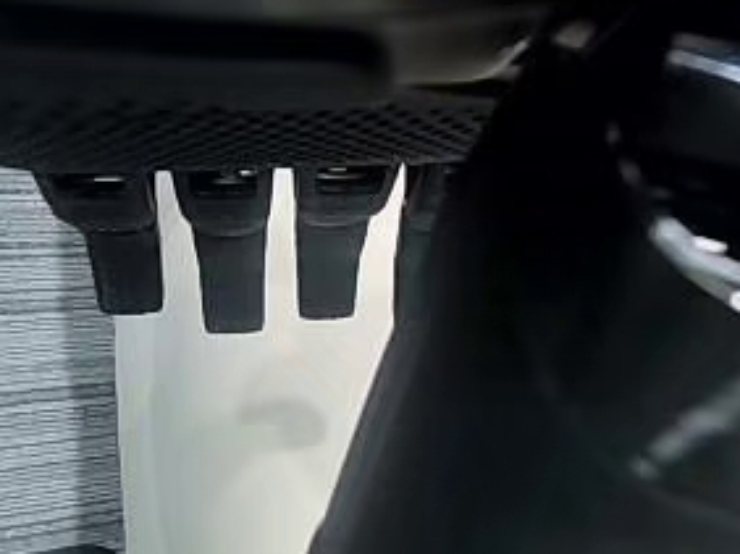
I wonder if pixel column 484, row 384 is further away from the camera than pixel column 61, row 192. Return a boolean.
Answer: False
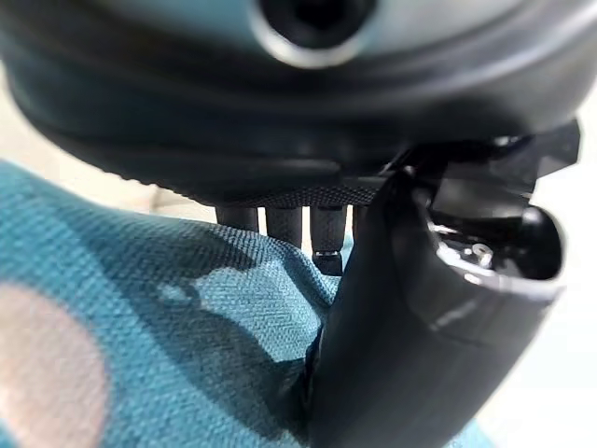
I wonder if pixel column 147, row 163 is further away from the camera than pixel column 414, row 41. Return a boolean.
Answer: True
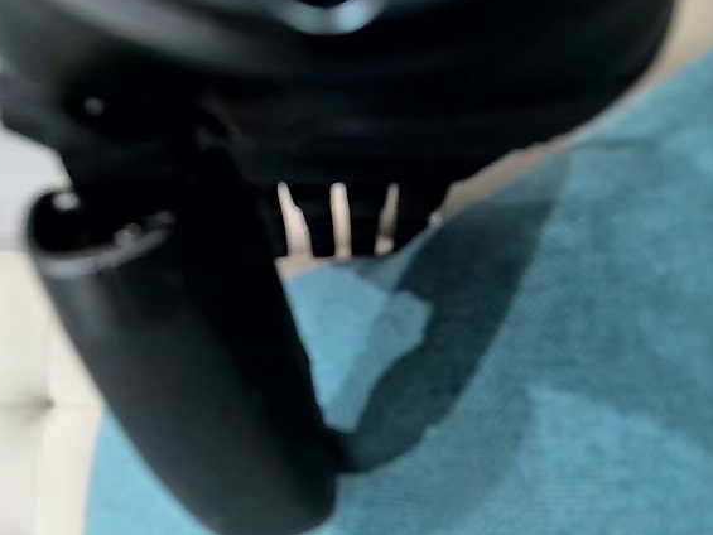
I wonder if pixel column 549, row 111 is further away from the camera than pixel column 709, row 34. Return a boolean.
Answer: False
